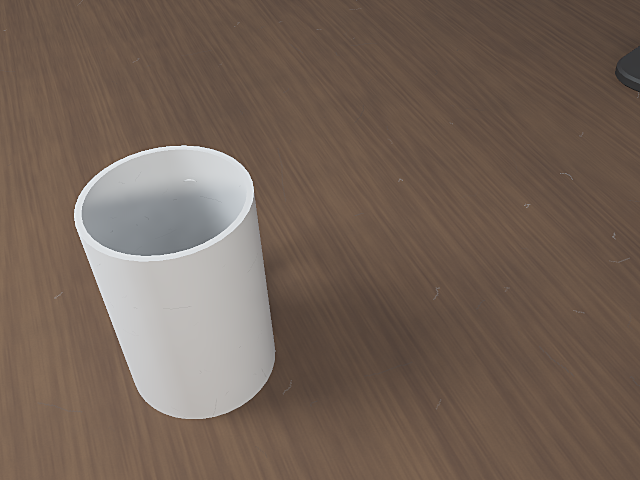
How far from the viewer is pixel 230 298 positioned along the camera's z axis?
0.30m

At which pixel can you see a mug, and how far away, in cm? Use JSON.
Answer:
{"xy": [186, 297], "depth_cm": 28.6}

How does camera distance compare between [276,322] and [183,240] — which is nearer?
[183,240]

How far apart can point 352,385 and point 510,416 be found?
79 mm

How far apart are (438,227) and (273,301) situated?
0.12 metres

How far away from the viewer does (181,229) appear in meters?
0.36

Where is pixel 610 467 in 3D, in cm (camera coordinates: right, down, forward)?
(13.2, 10.4, 31.9)

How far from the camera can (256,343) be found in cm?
33.5

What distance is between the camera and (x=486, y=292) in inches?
15.71

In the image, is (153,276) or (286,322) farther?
(286,322)

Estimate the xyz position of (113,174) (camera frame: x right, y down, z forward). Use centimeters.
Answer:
(-9.3, -3.0, 31.5)

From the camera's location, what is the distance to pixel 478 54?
59.5 centimetres

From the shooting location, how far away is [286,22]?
65.1 cm

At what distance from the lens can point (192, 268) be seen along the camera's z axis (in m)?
0.28

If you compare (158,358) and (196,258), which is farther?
(158,358)

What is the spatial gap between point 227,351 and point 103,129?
28.2 cm

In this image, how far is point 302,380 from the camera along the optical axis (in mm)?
360

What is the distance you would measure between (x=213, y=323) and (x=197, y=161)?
0.08 meters
